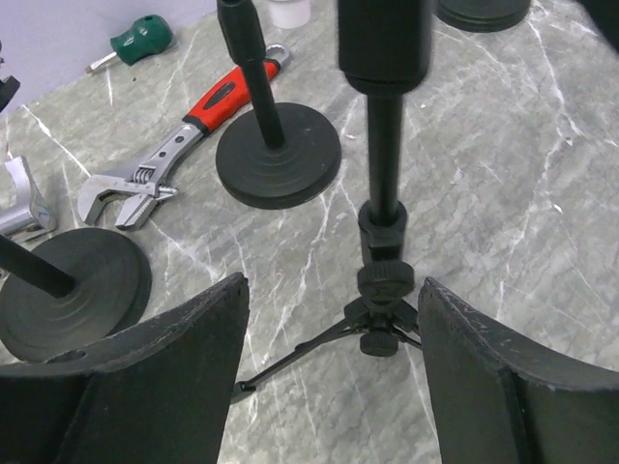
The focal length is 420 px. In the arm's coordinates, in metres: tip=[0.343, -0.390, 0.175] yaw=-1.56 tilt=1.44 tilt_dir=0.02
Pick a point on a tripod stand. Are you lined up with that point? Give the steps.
Tripod stand: at (385, 243)
Spot straight below the gripper: (348, 381)
Gap right in the image ≈ 0.019 m
Gap up in the image ≈ 0.016 m
Image right, in the arm's axes = (cos(yaw), sin(yaw)) = (cos(-1.56), sin(-1.56)) = (0.011, -1.000)
Image up, in the arm's axes = (-sin(yaw), cos(yaw)) = (1.000, 0.011)
Move = gap right × image right + gap up × image up = 0.019 × (0.011, -1.000) + 0.016 × (1.000, 0.011) = (0.016, -0.019) m
New position = tip + move = (0.343, -0.390) + (0.016, -0.019) = (0.359, -0.409) m
Length of the move = √(0.016² + (-0.019)²) = 0.025 m
Lined up (within 0.02 m)? 0.025 ≥ 0.02, so no
